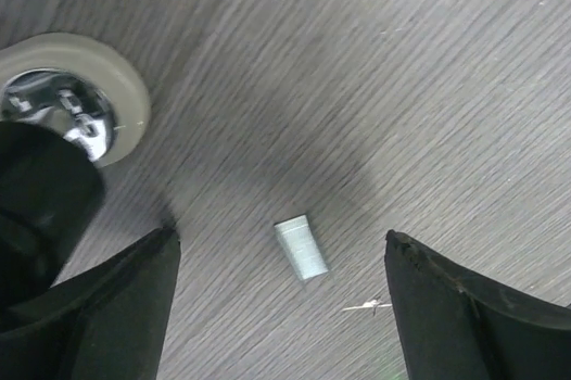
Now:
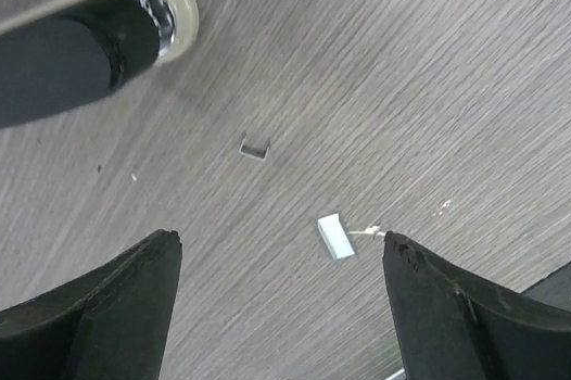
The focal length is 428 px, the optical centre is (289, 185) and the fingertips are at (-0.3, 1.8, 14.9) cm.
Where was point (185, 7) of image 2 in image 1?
[125, 89]
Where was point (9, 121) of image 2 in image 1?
out of view
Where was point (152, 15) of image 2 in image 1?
[79, 113]
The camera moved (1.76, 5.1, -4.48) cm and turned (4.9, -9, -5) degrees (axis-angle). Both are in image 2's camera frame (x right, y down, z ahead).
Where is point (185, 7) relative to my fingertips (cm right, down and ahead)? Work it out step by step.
Match in image 1: (125, 89)
Lens distortion: small
Without the rotation = (125, 89) rotated by (-4.9, 9, 5) degrees = (207, 120)
Shift in y = 120 - 7 = 113 px
Pixels from centre = 120 - 185 = -65 px
Depth = (focal length * move down - pixels from centre * move ahead) / shift = (428 * 5.1 - (-65) * (-4.48)) / 113 = (2182.8 - 291.2) / 113 = 1891.6 / 113 = 16.7 cm
Right of the camera = (x - centre x) * depth / focal length = (185 - 289) * 16.7 / 428 = -4.1 cm
Down from the camera = (y - centre y) * depth / focal length = (7 - 185) * 16.7 / 428 = -6.9 cm
Offset = (right, down, depth) - fingertips = (-4.1, -6.9, 16.7) - (-0.3, 1.8, 14.9) = (-3.8, -8.7, 1.8) cm
Between the fingers? no
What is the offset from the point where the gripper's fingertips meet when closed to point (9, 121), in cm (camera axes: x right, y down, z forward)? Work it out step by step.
Match in image 1: out of view, so can't triangulate
Depth: about 13.7 cm
Right of the camera = (x - centre x) * depth / focal length = (9 - 289) * 13.7 / 428 = -9.0 cm
Down from the camera = (y - centre y) * depth / focal length = (121 - 185) * 13.7 / 428 = -2.0 cm
Offset = (right, down, depth) - fingertips = (-9.0, -2.0, 13.7) - (-0.3, 1.8, 14.9) = (-8.7, -3.8, -1.2) cm
Between the fingers? no
